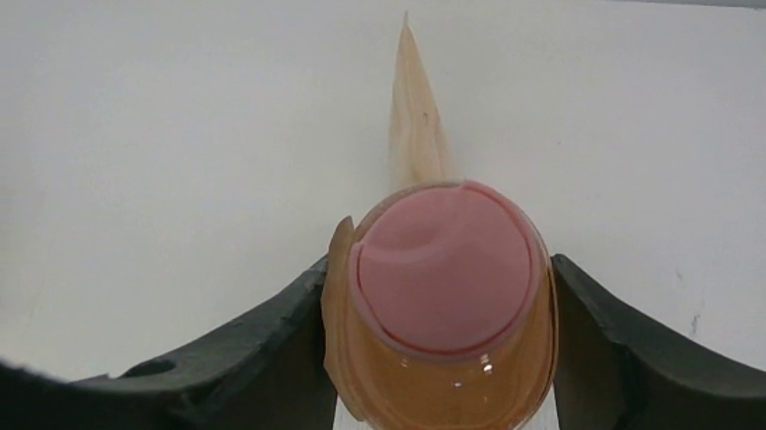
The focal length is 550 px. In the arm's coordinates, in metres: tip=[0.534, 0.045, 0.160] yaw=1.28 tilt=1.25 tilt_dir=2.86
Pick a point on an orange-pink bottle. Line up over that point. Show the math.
Orange-pink bottle: at (449, 340)
Spot straight below the gripper: (448, 267)
Error right in the picture ≈ 0.001 m
Error up in the picture ≈ -0.025 m
Picture right, in the arm's axes = (cos(yaw), sin(yaw)) = (cos(1.28), sin(1.28)) = (0.287, 0.958)
Picture up, in the arm's axes = (-sin(yaw), cos(yaw)) = (-0.958, 0.287)
Move = error right · picture right + error up · picture up = 0.001 · (0.287, 0.958) + (-0.025) · (-0.958, 0.287) = (0.024, -0.006) m
Target = tip + move = (0.534, 0.045) + (0.024, -0.006) = (0.558, 0.039) m
Distance to move = √(0.024² + (-0.006)²) = 0.025 m
Lined up to begin with (within 0.02 m)? 0.025 ≥ 0.02, so no
